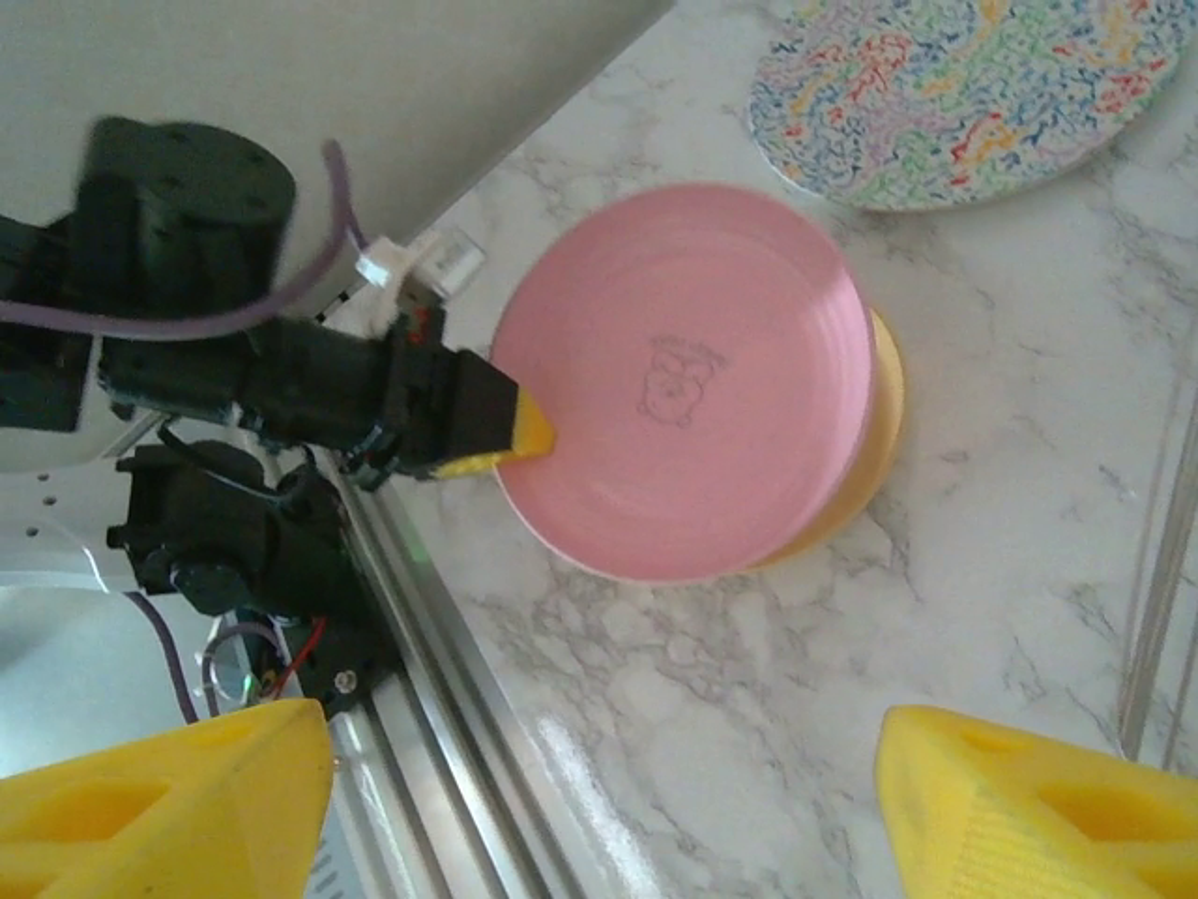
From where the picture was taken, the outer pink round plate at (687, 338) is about 37.7 centimeters away.
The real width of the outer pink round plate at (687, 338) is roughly 17.3 centimeters.
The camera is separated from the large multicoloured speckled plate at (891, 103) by 47.7 centimeters.
